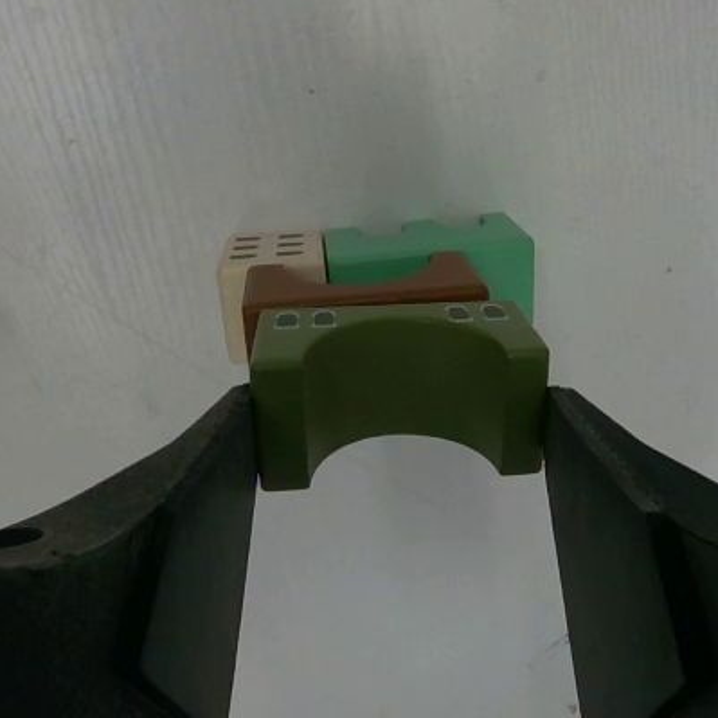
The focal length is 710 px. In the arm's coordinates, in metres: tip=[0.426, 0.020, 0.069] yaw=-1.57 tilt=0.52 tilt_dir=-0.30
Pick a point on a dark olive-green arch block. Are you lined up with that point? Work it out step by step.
Dark olive-green arch block: at (447, 371)
Spot straight below the gripper: (406, 375)
Gap right in the picture ~ 0.009 m
Gap up in the picture ~ 0.001 m
Picture right, in the arm's axes = (cos(yaw), sin(yaw)) = (cos(-1.57), sin(-1.57)) = (0.001, -1.000)
Picture up, in the arm's axes = (-sin(yaw), cos(yaw)) = (1.000, 0.001)
Move = gap right * picture right + gap up * picture up = 0.009 * (0.001, -1.000) + 0.001 * (1.000, 0.001) = (0.001, -0.009) m
New position = tip + move = (0.426, 0.020) + (0.001, -0.009) = (0.427, 0.011) m
Distance to move = sqrt(0.001**2 + (-0.009)**2) = 0.009 m
Lined up (within 0.02 m)? 0.009 < 0.02, so yes
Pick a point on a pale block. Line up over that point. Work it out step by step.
Pale block: at (299, 251)
Spot straight below the gripper: (406, 375)
Gap right in the picture ~ -0.021 m
Gap up in the picture ~ 0.009 m
Picture right, in the arm's axes = (cos(yaw), sin(yaw)) = (cos(-1.57), sin(-1.57)) = (0.001, -1.000)
Picture up, in the arm's axes = (-sin(yaw), cos(yaw)) = (1.000, 0.001)
Move = gap right * picture right + gap up * picture up = -0.021 * (0.001, -1.000) + 0.009 * (1.000, 0.001) = (0.009, 0.021) m
New position = tip + move = (0.426, 0.020) + (0.009, 0.021) = (0.435, 0.041) m
Distance to move = sqrt(0.009**2 + 0.021**2) = 0.023 m
Lined up before moving (within 0.02 m)? 0.023 >= 0.02, so no
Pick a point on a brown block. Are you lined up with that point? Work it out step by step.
Brown block: at (276, 287)
Spot straight below the gripper: (406, 375)
Gap right in the picture ~ -0.027 m
Gap up in the picture ~ 0.009 m
Picture right, in the arm's axes = (cos(yaw), sin(yaw)) = (cos(-1.57), sin(-1.57)) = (0.001, -1.000)
Picture up, in the arm's axes = (-sin(yaw), cos(yaw)) = (1.000, 0.001)
Move = gap right * picture right + gap up * picture up = -0.027 * (0.001, -1.000) + 0.009 * (1.000, 0.001) = (0.009, 0.027) m
New position = tip + move = (0.426, 0.020) + (0.009, 0.027) = (0.435, 0.047) m
Distance to move = sqrt(0.009**2 + 0.027**2) = 0.028 m
Lined up (within 0.02 m)? 0.028 >= 0.02, so no
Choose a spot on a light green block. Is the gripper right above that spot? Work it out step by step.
Light green block: at (499, 249)
Spot straight below the gripper: (406, 375)
Gap right in the picture ~ 0.035 m
Gap up in the picture ~ 0.010 m
Picture right, in the arm's axes = (cos(yaw), sin(yaw)) = (cos(-1.57), sin(-1.57)) = (0.001, -1.000)
Picture up, in the arm's axes = (-sin(yaw), cos(yaw)) = (1.000, 0.001)
Move = gap right * picture right + gap up * picture up = 0.035 * (0.001, -1.000) + 0.010 * (1.000, 0.001) = (0.010, -0.035) m
New position = tip + move = (0.426, 0.020) + (0.010, -0.035) = (0.436, -0.015) m
Distance to move = sqrt(0.010**2 + (-0.035)**2) = 0.036 m
Lined up (within 0.02 m)? 0.036 >= 0.02, so no
